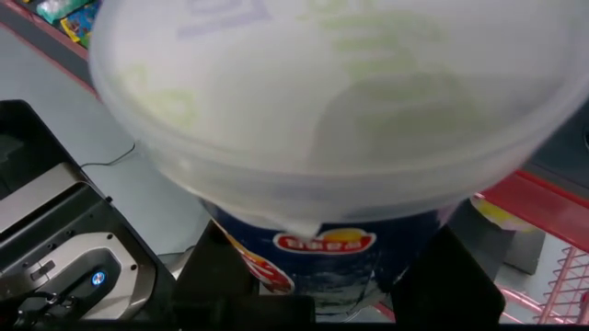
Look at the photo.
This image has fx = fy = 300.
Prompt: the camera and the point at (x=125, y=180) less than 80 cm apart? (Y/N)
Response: N

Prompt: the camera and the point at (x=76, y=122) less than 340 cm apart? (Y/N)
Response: Y

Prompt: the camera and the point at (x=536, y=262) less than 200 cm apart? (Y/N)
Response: Y

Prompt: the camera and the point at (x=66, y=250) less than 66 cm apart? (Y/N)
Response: Y

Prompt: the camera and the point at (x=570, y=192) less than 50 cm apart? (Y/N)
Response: Y

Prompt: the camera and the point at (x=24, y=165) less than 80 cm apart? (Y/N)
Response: Y

